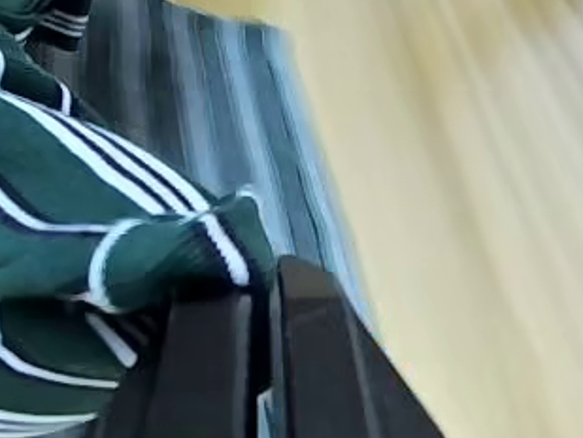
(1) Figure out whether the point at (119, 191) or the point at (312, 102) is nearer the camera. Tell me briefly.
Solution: The point at (119, 191).
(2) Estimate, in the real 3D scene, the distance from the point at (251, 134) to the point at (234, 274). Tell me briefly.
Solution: It comes to 24.4 cm.
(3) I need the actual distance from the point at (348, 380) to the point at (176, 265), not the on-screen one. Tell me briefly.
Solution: Estimated: 2.9 cm.
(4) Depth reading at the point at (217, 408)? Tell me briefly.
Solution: Close to 6.4 cm.
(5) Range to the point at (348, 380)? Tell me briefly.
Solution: The camera is 6.7 cm from the point at (348, 380).
